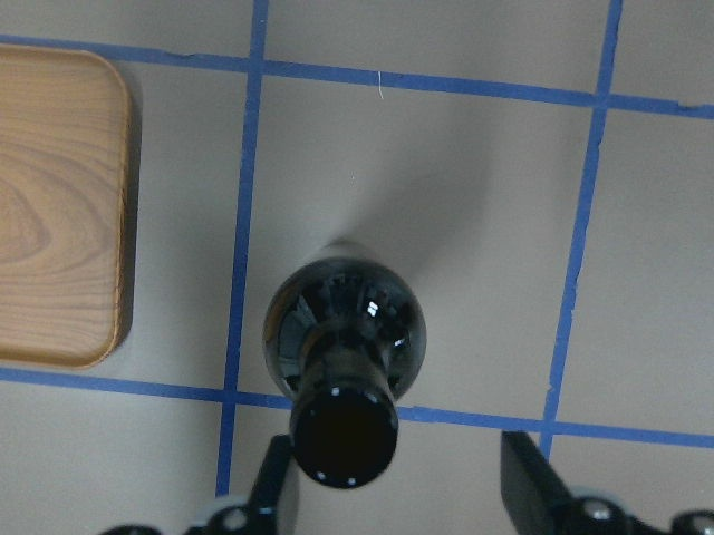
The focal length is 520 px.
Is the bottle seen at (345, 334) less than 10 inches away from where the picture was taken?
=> yes
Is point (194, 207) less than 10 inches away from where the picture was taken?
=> no
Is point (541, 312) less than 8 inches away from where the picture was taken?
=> no
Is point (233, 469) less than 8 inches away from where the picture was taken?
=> no
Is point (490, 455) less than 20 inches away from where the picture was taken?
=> yes
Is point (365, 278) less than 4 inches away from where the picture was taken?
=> no
